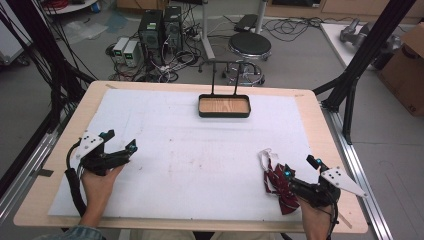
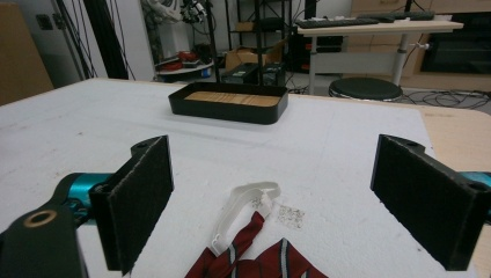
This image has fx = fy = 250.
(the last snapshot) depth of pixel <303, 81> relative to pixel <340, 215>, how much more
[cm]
235.5
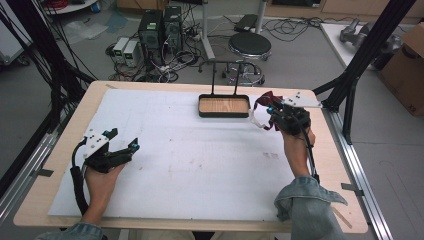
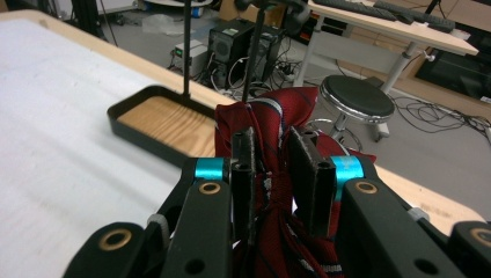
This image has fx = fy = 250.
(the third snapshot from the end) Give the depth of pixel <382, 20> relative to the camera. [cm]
145.5
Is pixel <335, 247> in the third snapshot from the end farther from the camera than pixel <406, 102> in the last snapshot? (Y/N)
N
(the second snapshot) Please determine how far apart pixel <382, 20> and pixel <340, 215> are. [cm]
161.1
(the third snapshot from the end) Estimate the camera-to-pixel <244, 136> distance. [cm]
36.0
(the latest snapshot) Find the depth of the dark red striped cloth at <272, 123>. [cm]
11.3
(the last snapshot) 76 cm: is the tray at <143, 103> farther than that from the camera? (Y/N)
N
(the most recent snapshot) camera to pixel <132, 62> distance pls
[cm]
49.4
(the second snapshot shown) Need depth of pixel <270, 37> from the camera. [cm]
303.5
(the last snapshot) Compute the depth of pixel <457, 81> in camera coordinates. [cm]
206.3
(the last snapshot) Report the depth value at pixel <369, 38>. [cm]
205.0
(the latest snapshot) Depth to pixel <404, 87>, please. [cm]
220.7
